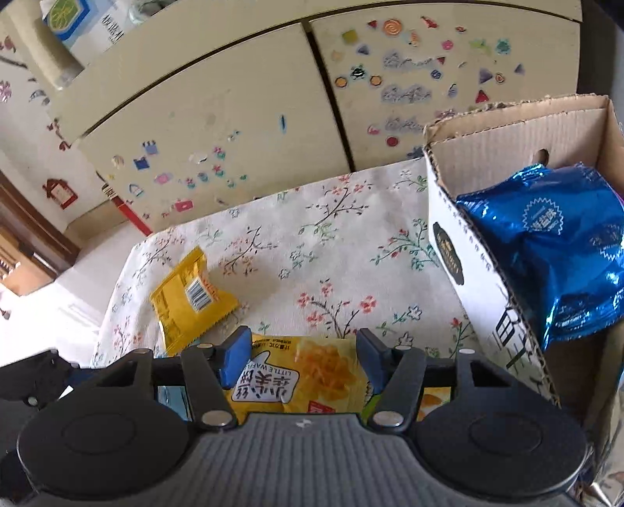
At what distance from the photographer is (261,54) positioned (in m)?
0.175

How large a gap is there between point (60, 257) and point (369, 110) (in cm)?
131.8

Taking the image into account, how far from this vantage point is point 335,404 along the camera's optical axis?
0.132m

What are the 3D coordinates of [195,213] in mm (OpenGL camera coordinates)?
(-129, 58, -318)

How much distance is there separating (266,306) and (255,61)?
19.1cm

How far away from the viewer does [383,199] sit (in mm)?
227

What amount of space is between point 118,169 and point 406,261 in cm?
30.6

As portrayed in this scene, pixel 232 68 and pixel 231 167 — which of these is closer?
pixel 232 68

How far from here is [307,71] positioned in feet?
0.616

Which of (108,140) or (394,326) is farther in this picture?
(108,140)

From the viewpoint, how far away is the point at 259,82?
0.641ft

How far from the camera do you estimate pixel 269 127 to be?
0.230 metres

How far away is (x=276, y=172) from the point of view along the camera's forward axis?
271mm

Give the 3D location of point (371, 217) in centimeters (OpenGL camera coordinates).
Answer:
(5.4, 3.5, -22.0)

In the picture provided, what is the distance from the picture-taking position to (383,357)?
0.312ft

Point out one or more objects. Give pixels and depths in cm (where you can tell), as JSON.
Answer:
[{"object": "shiny dark-blue bag", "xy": [546, 242], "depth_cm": 8.2}, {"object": "yellow wafer packet", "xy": [312, 374]}, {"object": "open cardboard box", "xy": [488, 273], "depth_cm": 10.3}]

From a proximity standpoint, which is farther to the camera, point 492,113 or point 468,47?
point 468,47

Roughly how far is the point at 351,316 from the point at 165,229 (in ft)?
0.914
